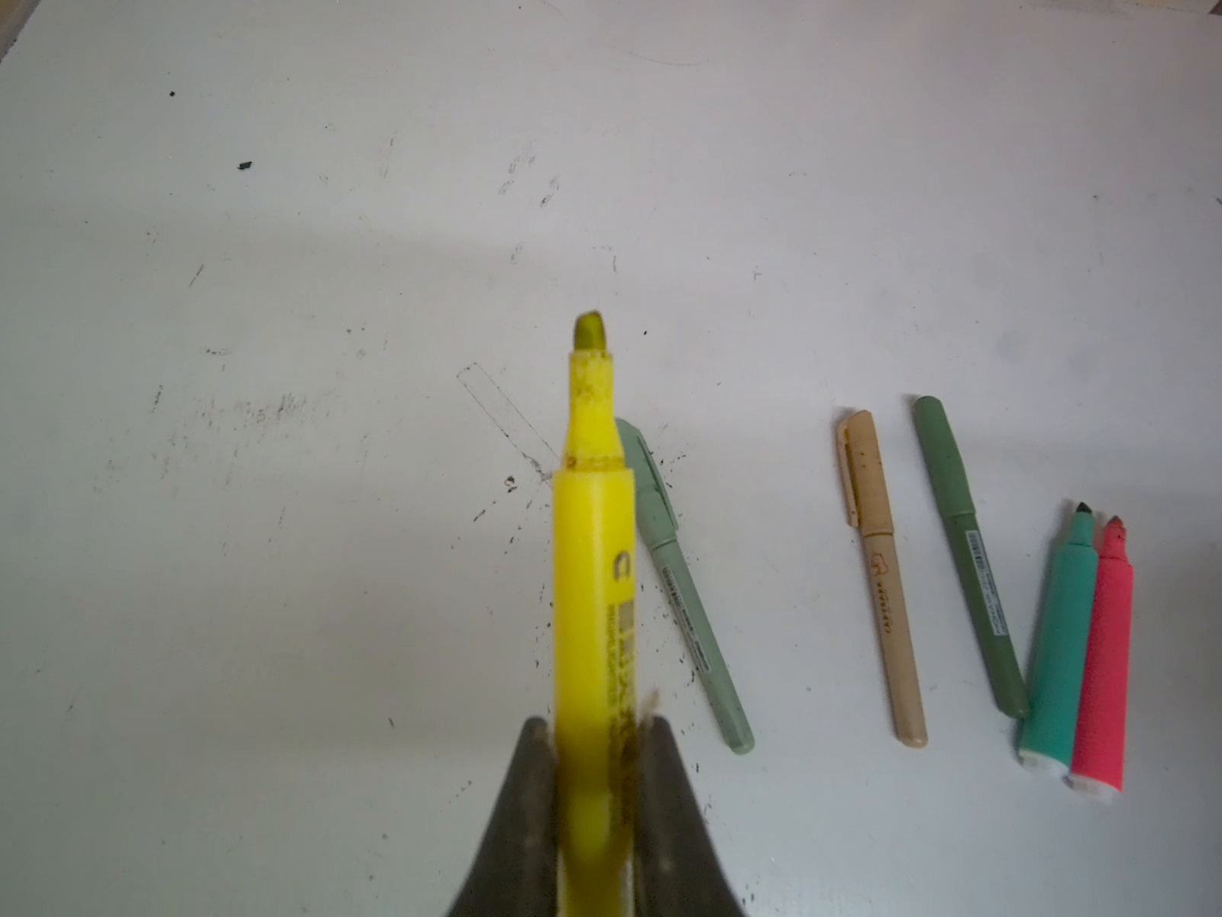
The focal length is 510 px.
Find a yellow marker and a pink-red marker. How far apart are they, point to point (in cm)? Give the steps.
Yellow marker: pixel (595, 479), depth ≈ 7.4 cm
Pink-red marker: pixel (1104, 679), depth ≈ 21.4 cm
Difference across the image ≈ 22.9 cm
Depth difference = 21.4 - 7.4 = 14.0 cm
Straight-line distance = √(difference across the image² + depth difference²) = √(22.9² + 14.0²) = 26.8 cm
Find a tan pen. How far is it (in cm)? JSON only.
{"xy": [865, 491], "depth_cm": 23.5}
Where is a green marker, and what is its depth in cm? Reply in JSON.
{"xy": [942, 453], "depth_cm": 24.7}
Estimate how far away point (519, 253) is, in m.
0.28
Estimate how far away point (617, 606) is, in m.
0.07
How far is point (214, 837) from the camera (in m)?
0.18
